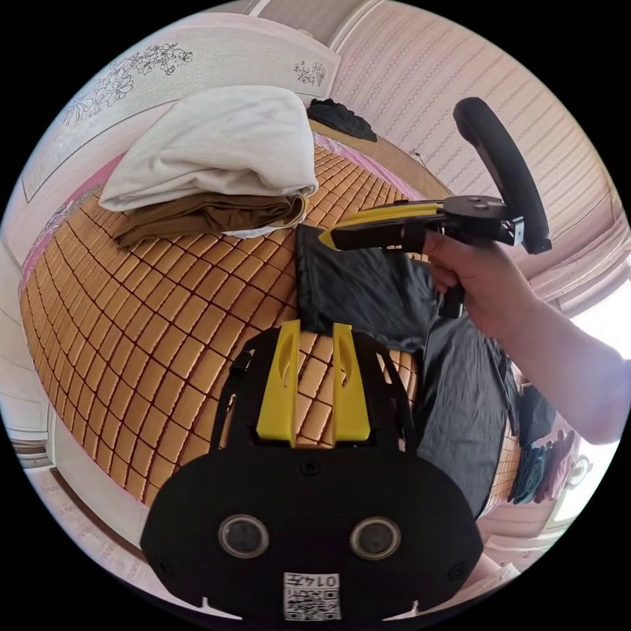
Looking at this photo, what's the depth of point (432,446)? A rough figure will do. 10 inches
How far is point (185,357) from me, looking through this camera? A rough figure will do. 7 inches
Of point (328,280) and point (244,269), which lies nearer to the camera? point (244,269)
Now determine: point (217,175) or point (327,186), which is farther from the camera? point (327,186)
Looking at this photo, what's the depth of point (357,206)? A rough figure will do. 16 inches
